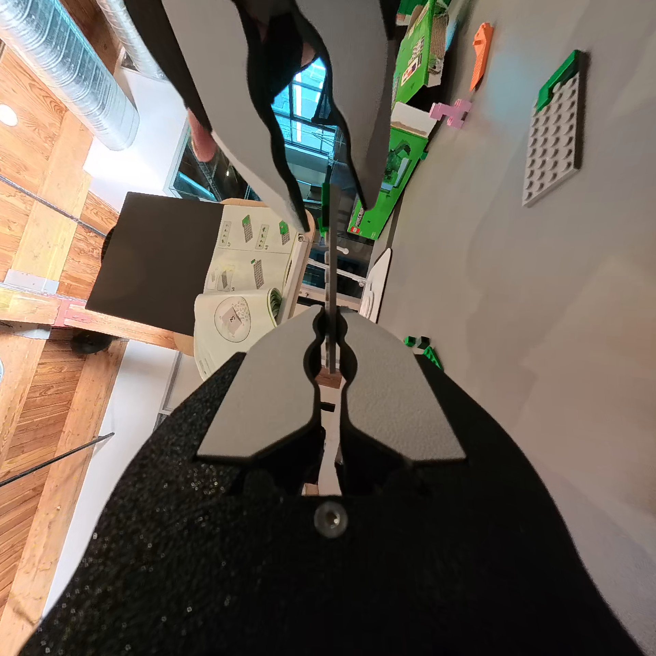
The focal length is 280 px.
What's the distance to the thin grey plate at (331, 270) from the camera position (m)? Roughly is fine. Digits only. 0.11
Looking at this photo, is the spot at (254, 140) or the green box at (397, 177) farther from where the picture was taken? green box at (397, 177)
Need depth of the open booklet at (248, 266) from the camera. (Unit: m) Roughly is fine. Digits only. 0.54
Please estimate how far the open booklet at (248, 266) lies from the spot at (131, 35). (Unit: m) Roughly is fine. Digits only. 3.28
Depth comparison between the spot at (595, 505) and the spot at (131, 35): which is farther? spot at (131, 35)
